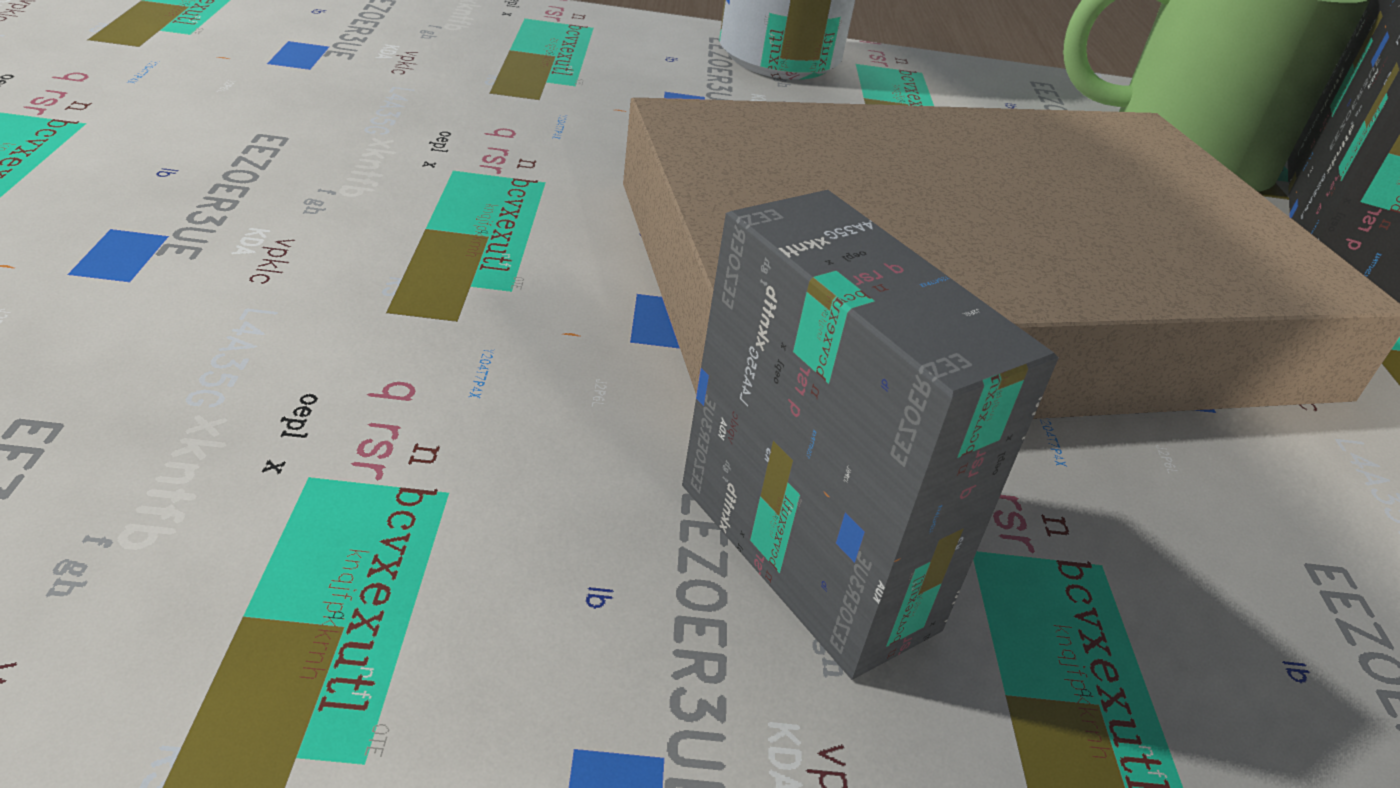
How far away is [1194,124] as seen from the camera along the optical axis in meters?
0.454

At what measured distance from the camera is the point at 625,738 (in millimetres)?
214

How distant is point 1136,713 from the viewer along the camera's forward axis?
0.235 metres

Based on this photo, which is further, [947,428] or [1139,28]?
[1139,28]

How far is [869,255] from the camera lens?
8.48 inches

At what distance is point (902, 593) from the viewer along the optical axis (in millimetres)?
219

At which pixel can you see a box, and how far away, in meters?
(1034, 241), 0.329 meters

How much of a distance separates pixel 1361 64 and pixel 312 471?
43.0 centimetres

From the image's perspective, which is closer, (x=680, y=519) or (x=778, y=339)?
(x=778, y=339)

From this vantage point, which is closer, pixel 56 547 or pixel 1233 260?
pixel 56 547

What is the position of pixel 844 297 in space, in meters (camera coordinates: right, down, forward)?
(0.028, -0.019, 0.201)

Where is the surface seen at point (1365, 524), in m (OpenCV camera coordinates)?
(0.189, 0.037, 0.298)

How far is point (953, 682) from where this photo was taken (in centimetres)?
23.5

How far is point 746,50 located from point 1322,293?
0.275m

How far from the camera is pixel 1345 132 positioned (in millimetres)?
411

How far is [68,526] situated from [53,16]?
319 mm

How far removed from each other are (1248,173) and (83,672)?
0.469 meters

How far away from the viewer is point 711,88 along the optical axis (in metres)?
0.483
